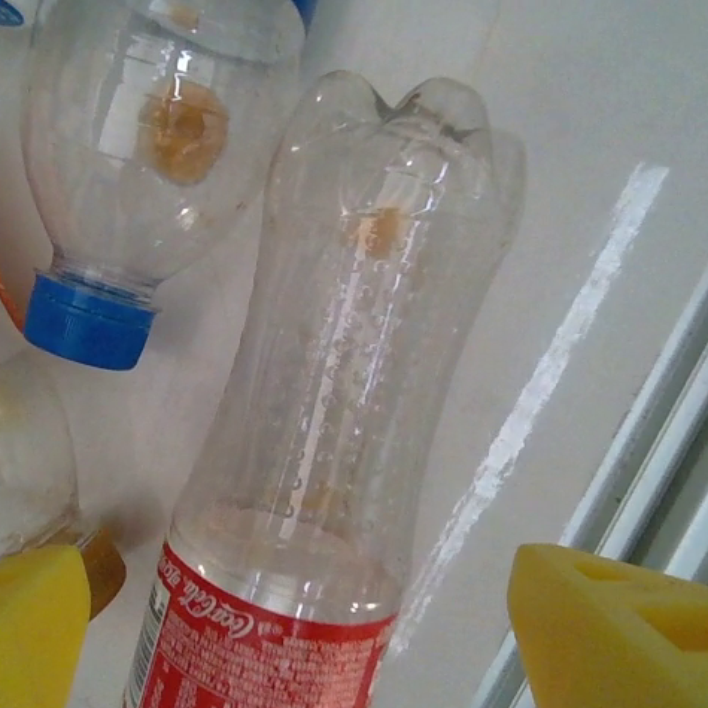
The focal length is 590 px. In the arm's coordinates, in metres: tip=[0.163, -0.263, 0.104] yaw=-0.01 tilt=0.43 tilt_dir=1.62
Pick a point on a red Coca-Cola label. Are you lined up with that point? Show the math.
Red Coca-Cola label: at (266, 653)
Going straight down, the gripper lands at: (302, 513)
Offset right in the picture ≈ -0.009 m
Offset up in the picture ≈ -0.028 m
Picture right, in the arm's axes = (cos(yaw), sin(yaw)) = (cos(-0.01), sin(-0.01)) = (1.000, -0.010)
Picture up, in the arm's axes = (-sin(yaw), cos(yaw)) = (0.010, 1.000)
Move = offset right × picture right + offset up × picture up = -0.009 × (1.000, -0.010) + (-0.028) × (0.010, 1.000) = (-0.009, -0.028) m
New position = tip + move = (0.163, -0.263) + (-0.009, -0.028) = (0.154, -0.291) m
Length of the move = √((-0.009)² + (-0.028)²) = 0.029 m
Lined up (within 0.02 m)? 0.029 ≥ 0.02, so no
